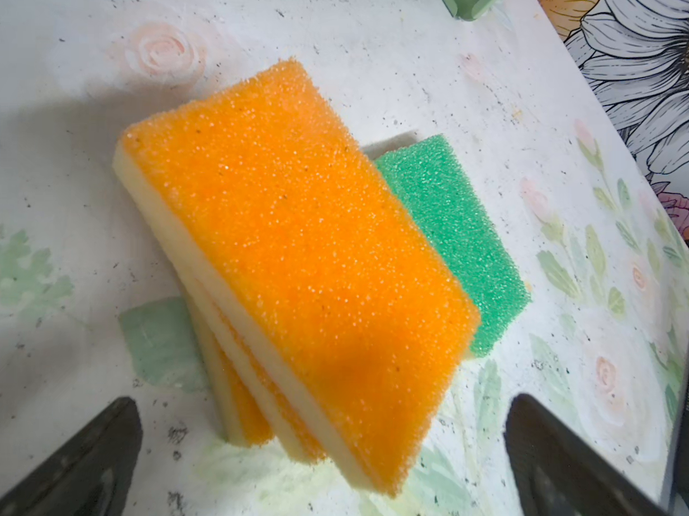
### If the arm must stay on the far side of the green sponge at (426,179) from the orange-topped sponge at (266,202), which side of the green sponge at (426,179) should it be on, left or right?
right

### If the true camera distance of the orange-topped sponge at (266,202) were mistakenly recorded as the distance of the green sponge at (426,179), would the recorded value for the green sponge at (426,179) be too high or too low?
too low

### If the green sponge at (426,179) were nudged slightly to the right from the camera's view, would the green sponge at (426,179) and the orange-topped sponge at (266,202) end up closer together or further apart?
further apart

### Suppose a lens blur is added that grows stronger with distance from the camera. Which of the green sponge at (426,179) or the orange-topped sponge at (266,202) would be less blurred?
the orange-topped sponge

